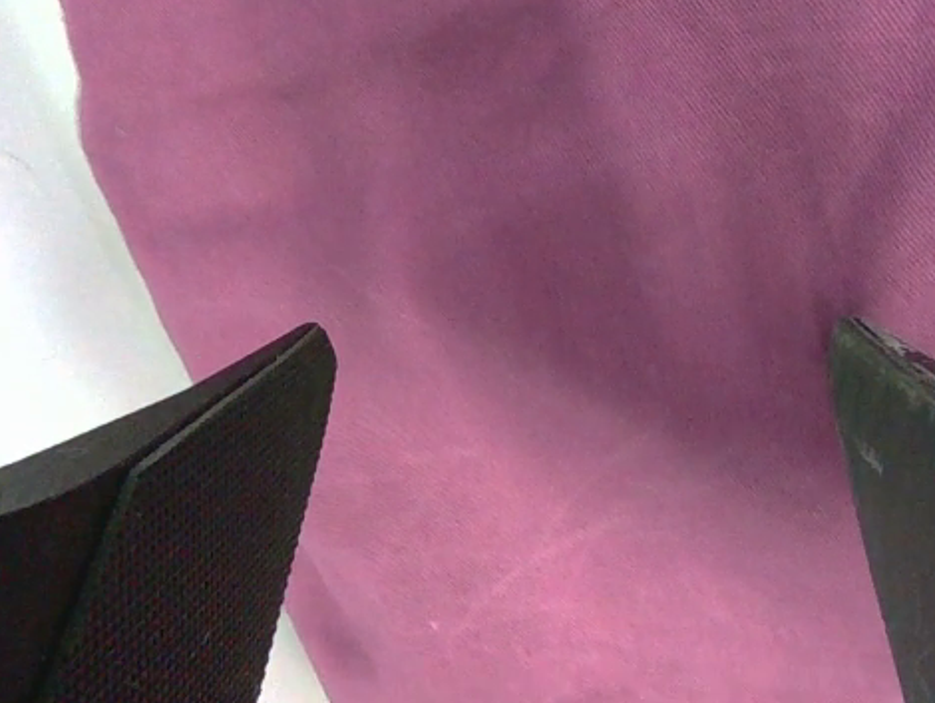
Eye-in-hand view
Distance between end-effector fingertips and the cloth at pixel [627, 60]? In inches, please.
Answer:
1.9
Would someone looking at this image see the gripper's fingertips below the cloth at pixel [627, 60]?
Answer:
yes
